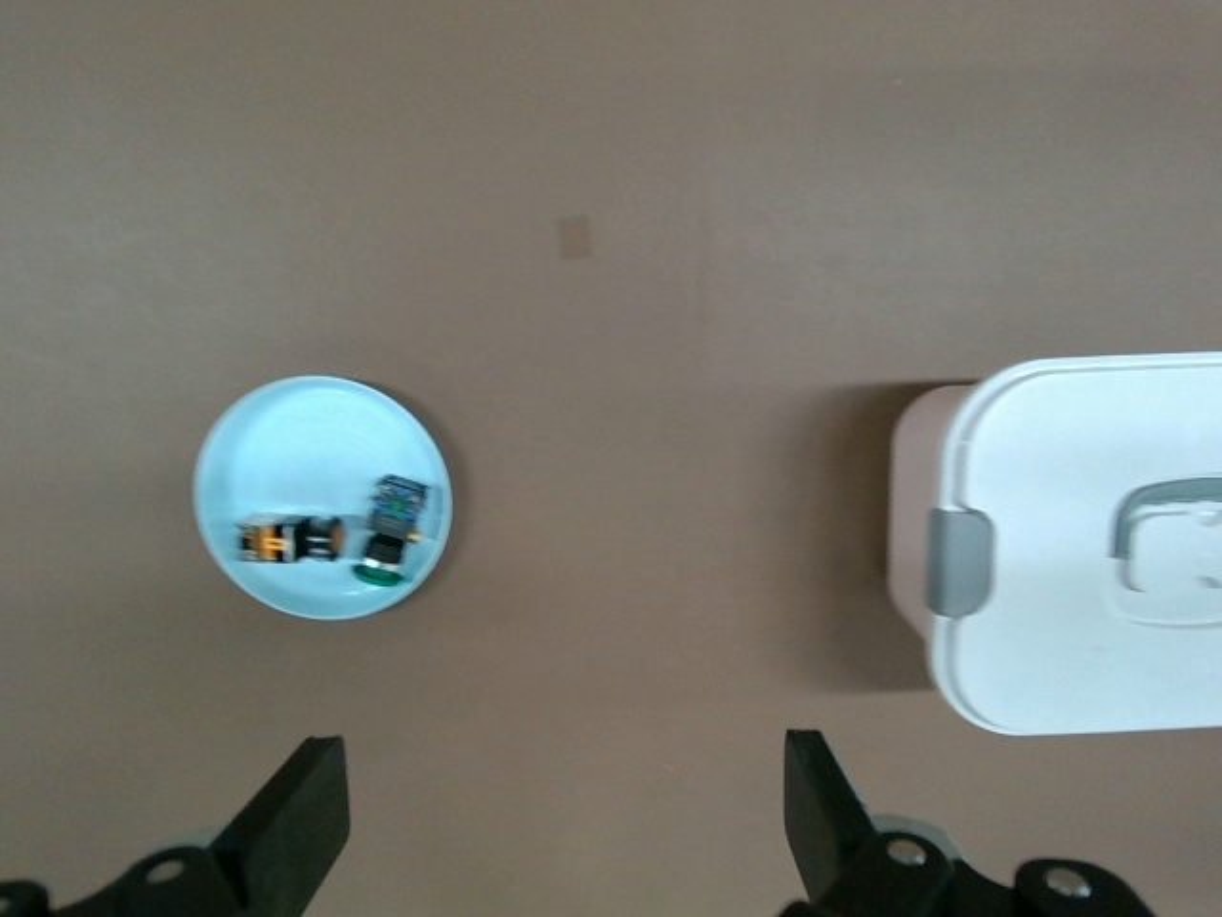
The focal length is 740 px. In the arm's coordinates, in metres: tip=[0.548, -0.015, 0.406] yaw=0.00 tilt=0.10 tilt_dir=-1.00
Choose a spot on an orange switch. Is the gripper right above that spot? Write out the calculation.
Orange switch: at (285, 543)
Going straight down, the gripper lands at: (575, 456)
Offset right in the image ≈ -0.209 m
Offset up in the image ≈ -0.052 m
Image right, in the arm's axes = (cos(yaw), sin(yaw)) = (cos(0.00), sin(0.00)) = (1.000, 0.000)
Image up, in the arm's axes = (-sin(yaw), cos(yaw)) = (0.000, 1.000)
Move = offset right × image right + offset up × image up = -0.209 × (1.000, 0.000) + (-0.052) × (0.000, 1.000) = (-0.209, -0.052) m
Target = tip + move = (0.548, -0.015) + (-0.209, -0.052) = (0.339, -0.067) m
Distance to move = √((-0.209)² + (-0.052)²) = 0.215 m
Lined up (within 0.02 m)? 0.215 ≥ 0.02, so no
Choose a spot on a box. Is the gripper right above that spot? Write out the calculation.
Box: at (1089, 554)
Going straight down, the gripper lands at: (575, 456)
Offset right in the image ≈ 0.303 m
Offset up in the image ≈ -0.041 m
Image right, in the arm's axes = (cos(yaw), sin(yaw)) = (cos(0.00), sin(0.00)) = (1.000, 0.000)
Image up, in the arm's axes = (-sin(yaw), cos(yaw)) = (0.000, 1.000)
Move = offset right × image right + offset up × image up = 0.303 × (1.000, 0.000) + (-0.041) × (0.000, 1.000) = (0.303, -0.041) m
Target = tip + move = (0.548, -0.015) + (0.303, -0.041) = (0.851, -0.056) m
Distance to move = √(0.303² + (-0.041)²) = 0.306 m
Lined up (within 0.02 m)? 0.306 ≥ 0.02, so no
